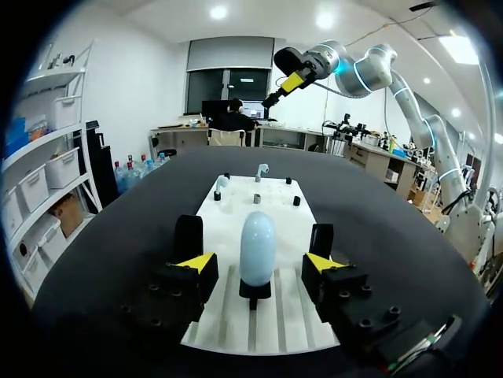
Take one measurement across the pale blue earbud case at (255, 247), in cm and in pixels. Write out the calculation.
Actual span ≈ 2.2 cm
Edges: (240, 247), (275, 249)
Apparent span = √((275 − 240)² + (249 − 247)²) = 35 px
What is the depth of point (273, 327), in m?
0.09
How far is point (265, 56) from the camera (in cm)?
219.4
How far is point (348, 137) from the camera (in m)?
1.81
